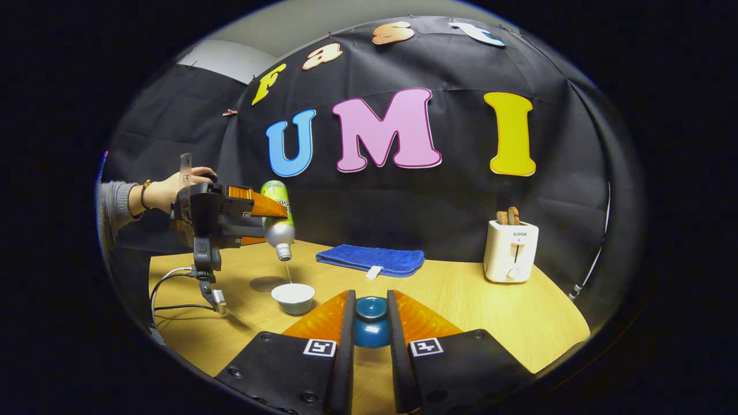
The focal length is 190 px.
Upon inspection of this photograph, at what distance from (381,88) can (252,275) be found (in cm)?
81.2

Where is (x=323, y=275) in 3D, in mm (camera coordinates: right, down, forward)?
(-137, 205, 491)

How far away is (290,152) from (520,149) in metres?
0.891

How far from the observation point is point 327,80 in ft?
2.023

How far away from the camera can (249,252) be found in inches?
25.88

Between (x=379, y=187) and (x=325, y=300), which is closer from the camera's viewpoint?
(x=325, y=300)

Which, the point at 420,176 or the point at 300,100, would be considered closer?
the point at 420,176

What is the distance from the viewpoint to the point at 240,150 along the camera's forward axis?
97.2cm

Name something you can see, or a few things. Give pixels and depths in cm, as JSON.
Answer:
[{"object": "worktop", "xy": [473, 300], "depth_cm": 30.9}, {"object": "blue teacup lid", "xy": [370, 323], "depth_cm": 9.7}]

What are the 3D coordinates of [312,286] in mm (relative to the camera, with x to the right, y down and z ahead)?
(-151, 211, 420)

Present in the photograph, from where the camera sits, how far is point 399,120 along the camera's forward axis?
0.519m

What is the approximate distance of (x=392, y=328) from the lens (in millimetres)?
80

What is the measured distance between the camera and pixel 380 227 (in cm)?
65.9

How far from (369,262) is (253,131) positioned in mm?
1110

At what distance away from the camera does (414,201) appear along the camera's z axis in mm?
582

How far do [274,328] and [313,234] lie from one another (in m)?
0.615

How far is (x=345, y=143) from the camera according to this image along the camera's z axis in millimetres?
635

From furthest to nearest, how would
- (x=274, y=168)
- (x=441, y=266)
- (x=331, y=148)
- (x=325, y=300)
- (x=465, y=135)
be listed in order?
(x=274, y=168)
(x=331, y=148)
(x=441, y=266)
(x=465, y=135)
(x=325, y=300)
